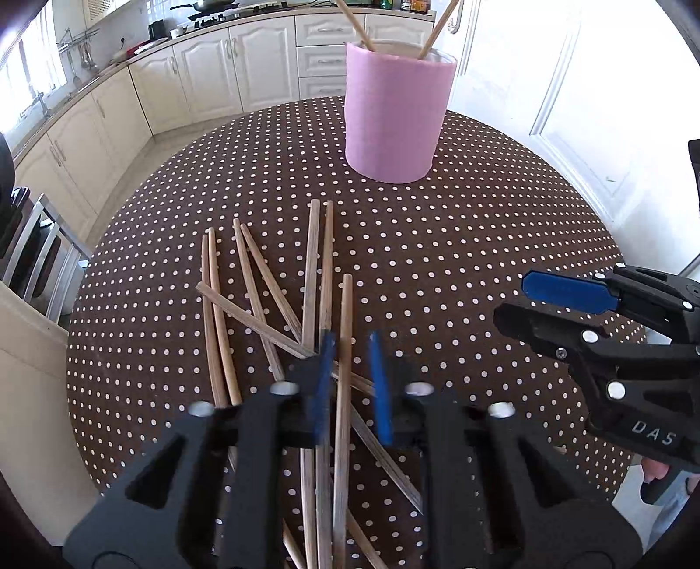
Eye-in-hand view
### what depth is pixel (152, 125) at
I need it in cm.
137.9 centimetres

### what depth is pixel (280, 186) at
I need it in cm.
20.8 centimetres

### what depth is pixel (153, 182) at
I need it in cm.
21.8 centimetres

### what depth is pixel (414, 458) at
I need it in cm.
11.0 centimetres

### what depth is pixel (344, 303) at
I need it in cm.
15.2 centimetres

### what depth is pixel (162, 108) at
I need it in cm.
129.6 centimetres

